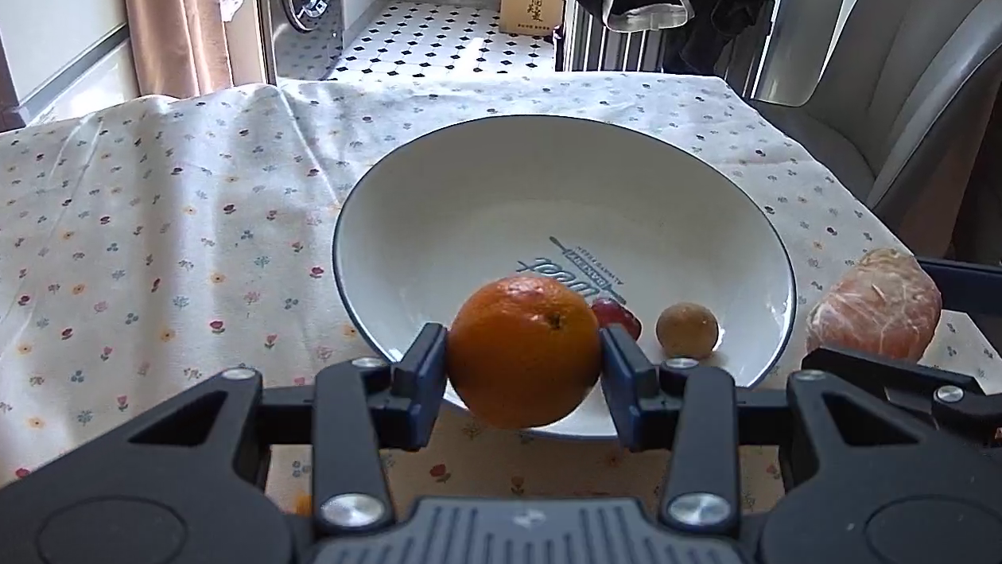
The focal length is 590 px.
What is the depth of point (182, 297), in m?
0.237
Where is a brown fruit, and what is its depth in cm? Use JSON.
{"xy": [685, 328], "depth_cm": 23.5}
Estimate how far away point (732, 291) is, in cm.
26.6
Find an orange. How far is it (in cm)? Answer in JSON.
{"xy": [522, 349], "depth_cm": 13.3}
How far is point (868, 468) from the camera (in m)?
0.058
